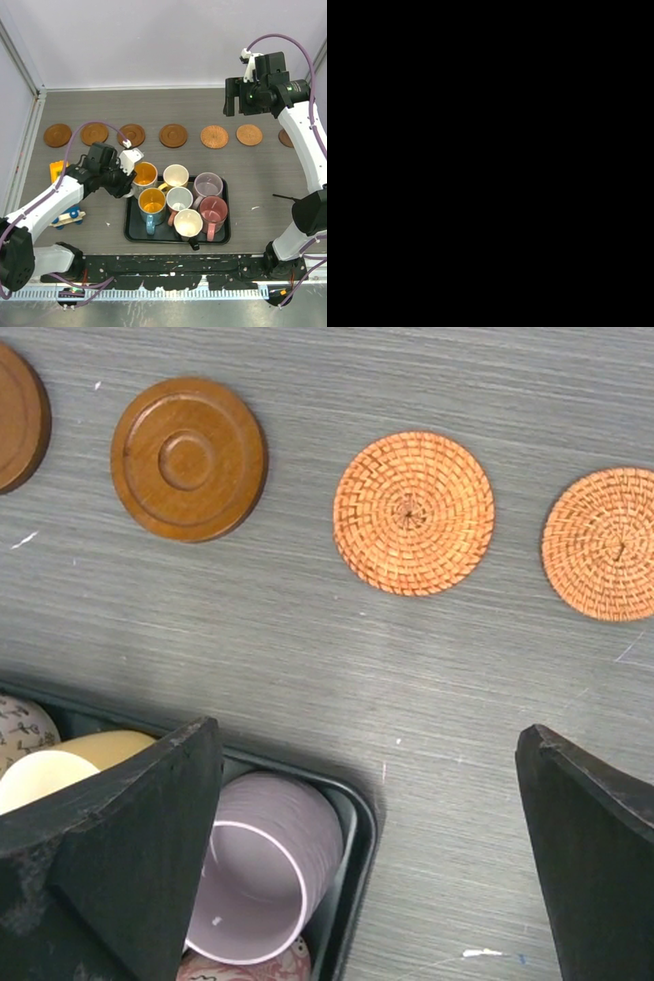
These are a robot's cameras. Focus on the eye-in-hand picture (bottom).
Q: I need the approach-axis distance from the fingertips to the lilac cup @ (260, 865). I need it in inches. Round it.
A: 3 inches
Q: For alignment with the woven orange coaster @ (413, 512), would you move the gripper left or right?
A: right
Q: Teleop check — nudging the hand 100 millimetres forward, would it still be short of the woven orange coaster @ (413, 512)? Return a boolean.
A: true
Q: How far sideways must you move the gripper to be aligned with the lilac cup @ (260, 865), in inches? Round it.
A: left by 3 inches
